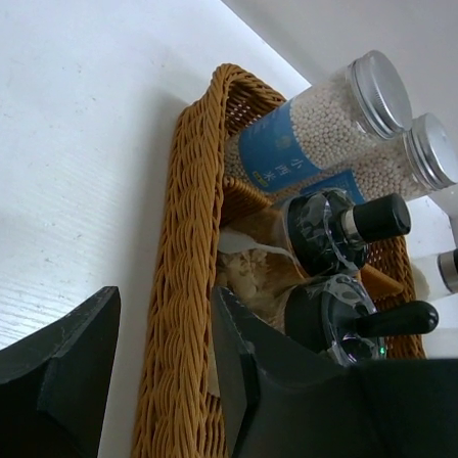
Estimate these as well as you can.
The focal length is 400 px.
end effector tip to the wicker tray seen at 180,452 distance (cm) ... 10
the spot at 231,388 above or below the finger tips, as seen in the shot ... below
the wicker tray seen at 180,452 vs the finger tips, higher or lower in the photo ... lower
